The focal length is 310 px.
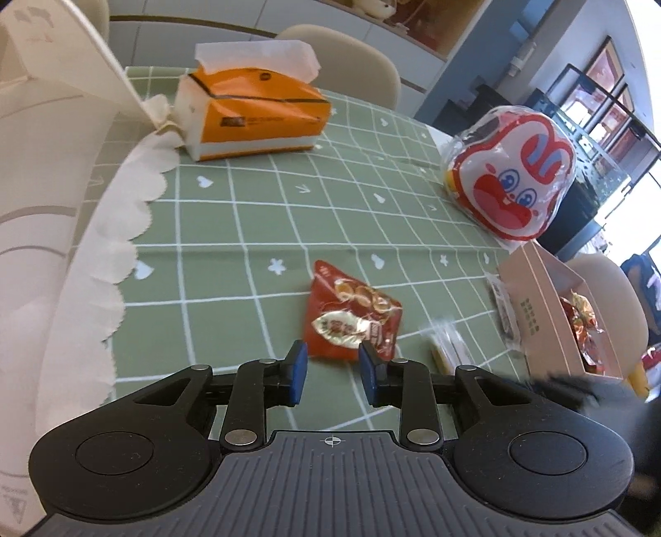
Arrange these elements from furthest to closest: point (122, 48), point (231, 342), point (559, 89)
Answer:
point (559, 89) > point (122, 48) > point (231, 342)

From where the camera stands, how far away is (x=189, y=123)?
24.6cm

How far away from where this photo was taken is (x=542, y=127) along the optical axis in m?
0.334

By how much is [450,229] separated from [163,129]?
0.364m

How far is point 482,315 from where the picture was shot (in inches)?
12.07

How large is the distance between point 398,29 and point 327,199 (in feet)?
3.885

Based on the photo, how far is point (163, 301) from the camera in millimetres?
172

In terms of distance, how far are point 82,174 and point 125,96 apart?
0.292ft

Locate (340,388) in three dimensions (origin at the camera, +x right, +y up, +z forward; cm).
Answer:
(0.6, -7.4, 19.1)

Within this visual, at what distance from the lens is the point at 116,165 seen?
0.214 metres

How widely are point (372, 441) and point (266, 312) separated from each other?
151mm

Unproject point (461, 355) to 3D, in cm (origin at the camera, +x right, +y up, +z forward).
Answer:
(11.3, -7.3, 24.7)

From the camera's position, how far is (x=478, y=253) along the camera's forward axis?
38.3 cm

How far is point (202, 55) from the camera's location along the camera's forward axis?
0.667 ft

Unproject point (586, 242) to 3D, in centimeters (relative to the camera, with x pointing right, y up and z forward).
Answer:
(182.1, 21.9, 164.9)

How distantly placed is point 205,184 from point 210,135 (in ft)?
0.151

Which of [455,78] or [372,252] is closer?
[372,252]

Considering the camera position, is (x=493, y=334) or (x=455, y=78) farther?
(x=455, y=78)

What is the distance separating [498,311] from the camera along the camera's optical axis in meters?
0.327

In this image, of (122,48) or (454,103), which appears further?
(454,103)

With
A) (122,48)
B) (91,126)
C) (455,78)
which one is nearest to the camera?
(91,126)

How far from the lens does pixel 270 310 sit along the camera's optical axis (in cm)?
20.5

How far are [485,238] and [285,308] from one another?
352 millimetres
